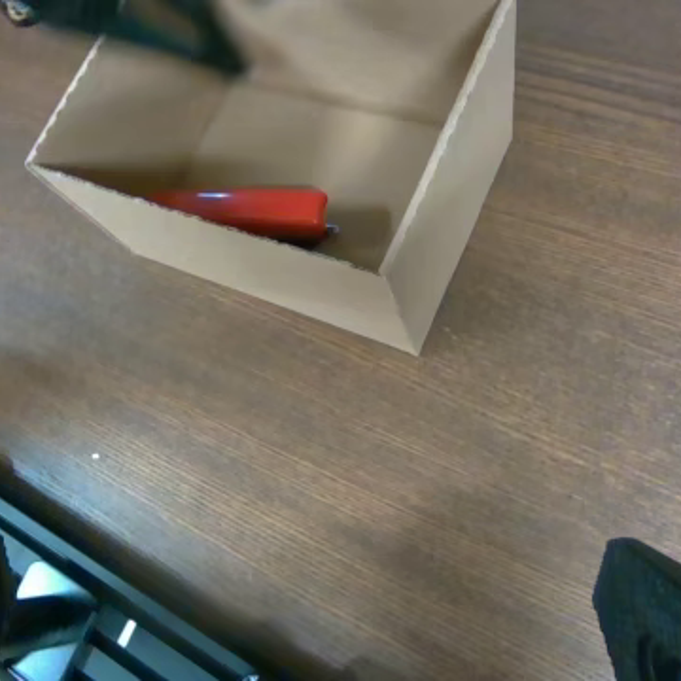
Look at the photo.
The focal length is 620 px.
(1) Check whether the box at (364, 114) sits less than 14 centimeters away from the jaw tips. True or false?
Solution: False
